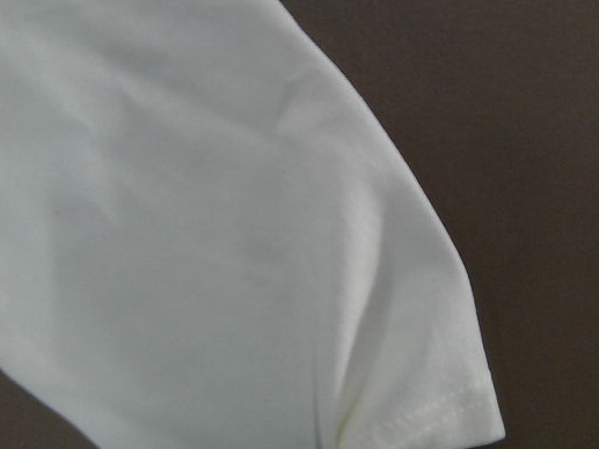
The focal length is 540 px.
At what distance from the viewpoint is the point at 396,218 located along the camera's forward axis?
0.499 ft

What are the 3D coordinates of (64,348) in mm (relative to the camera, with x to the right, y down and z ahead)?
(-67, 36, 154)

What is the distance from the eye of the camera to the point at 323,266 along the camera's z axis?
151 mm

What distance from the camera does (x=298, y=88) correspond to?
0.487 feet

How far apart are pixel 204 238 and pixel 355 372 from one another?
0.057 meters

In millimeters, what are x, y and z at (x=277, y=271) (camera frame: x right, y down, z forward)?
(-6, 13, 153)

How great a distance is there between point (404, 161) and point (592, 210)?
5.6cm

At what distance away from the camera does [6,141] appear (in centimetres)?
14.8

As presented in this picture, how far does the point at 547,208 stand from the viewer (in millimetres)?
154

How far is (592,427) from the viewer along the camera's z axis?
0.160 m

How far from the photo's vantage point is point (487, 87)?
151 millimetres

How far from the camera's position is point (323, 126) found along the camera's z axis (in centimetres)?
14.9

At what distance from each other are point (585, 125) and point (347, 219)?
7.3 cm

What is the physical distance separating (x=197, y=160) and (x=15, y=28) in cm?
6.2

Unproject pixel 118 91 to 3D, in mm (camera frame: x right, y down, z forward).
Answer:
(-51, -37, 148)

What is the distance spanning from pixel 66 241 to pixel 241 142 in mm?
57

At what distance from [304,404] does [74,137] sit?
0.328 ft

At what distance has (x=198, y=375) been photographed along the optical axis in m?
0.155
